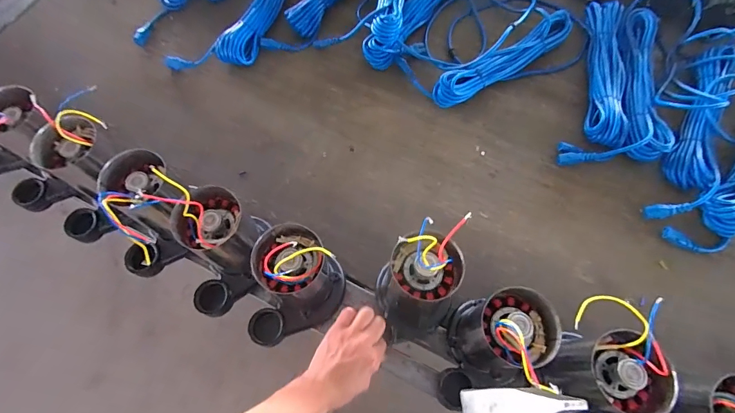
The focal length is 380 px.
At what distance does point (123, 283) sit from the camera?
147.8 cm

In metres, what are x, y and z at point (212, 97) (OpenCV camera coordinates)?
(-0.306, -0.215, 0.744)

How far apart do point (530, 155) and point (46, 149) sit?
0.822 m

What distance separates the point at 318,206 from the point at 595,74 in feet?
2.037

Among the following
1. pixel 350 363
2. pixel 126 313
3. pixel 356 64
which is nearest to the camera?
pixel 350 363

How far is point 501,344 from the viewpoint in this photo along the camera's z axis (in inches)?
18.05

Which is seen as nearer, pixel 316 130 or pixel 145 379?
pixel 316 130

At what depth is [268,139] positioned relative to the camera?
2.450 feet

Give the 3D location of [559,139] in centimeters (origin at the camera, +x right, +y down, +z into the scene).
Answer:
(37.2, -13.0, 73.1)

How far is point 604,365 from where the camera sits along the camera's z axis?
1.487 ft

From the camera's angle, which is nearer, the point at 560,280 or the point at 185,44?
the point at 560,280

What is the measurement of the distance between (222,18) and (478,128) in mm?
698

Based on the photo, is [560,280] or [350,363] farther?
[560,280]

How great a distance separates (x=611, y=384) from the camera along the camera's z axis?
0.447 meters

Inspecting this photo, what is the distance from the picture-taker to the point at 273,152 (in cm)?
74.1

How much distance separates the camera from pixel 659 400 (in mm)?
437

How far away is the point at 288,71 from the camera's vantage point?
833 millimetres

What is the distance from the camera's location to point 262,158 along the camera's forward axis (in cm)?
73.5

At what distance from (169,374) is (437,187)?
5.190 feet

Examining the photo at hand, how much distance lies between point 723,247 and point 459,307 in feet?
1.582

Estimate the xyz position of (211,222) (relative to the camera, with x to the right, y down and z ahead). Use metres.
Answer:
(-0.216, 0.022, 0.522)

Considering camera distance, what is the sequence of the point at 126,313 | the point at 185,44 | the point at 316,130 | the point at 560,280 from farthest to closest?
1. the point at 126,313
2. the point at 185,44
3. the point at 316,130
4. the point at 560,280

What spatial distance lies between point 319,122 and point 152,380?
5.158ft
